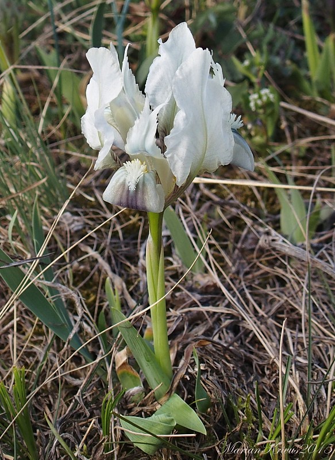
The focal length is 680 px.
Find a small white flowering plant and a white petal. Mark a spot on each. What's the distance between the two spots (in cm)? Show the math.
Small white flowering plant: pixel (159, 146), depth ≈ 22.2 cm
White petal: pixel (189, 117), depth ≈ 20.2 cm
Offset in the image plane ≈ 1.1 cm
Depth offset = 22.2 − 20.2 = 2.0 cm
Total distance = √(offset in the image plane² + depth offset²) = √(1.1² + 2.0²) = 2.3 cm
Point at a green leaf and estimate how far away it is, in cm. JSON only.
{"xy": [142, 355], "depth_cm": 23.6}
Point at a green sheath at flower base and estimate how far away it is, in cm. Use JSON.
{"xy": [158, 292], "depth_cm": 23.4}
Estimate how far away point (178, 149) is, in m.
0.204
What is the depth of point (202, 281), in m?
0.304
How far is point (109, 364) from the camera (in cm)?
26.8
